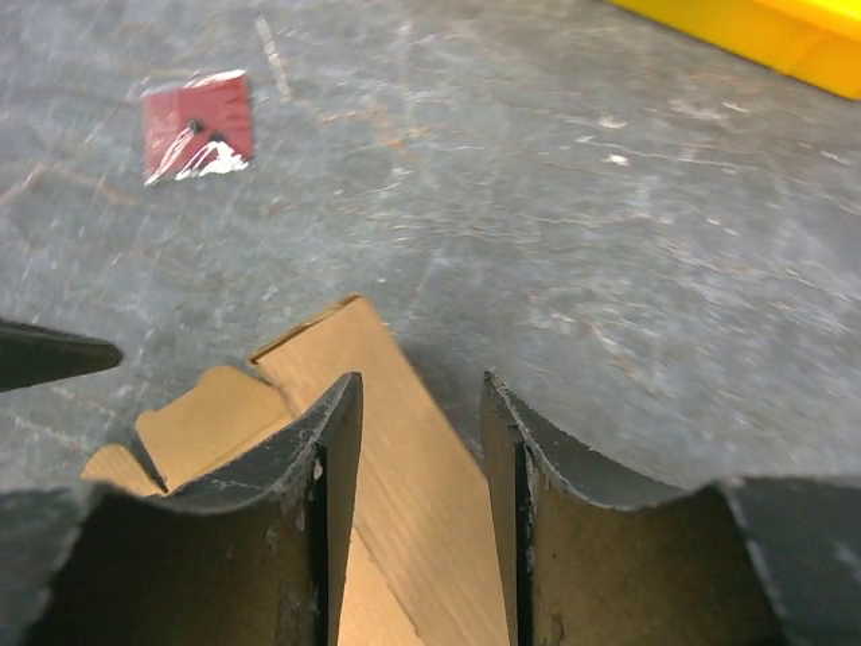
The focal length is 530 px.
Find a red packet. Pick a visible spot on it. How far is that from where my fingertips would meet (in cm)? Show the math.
Where the fingertips would meet: pixel (420, 388), depth ~ 14.9 cm
Red packet: pixel (195, 121), depth ~ 33.8 cm
Ahead = object depth - fingertip depth = 33.8 - 14.9 = 18.9 cm
Right of the fingertips ~ -14.8 cm
Down from the fingertips ~ -14.9 cm
Distance = sqrt(ahead**2 + right**2 + down**2) = sqrt(18.9**2 + (-14.8)**2 + (-14.9)**2) = 28.3 cm
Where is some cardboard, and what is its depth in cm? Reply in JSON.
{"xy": [423, 572], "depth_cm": 18.3}
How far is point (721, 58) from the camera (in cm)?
31.4
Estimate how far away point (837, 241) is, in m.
0.286
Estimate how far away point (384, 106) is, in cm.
32.9
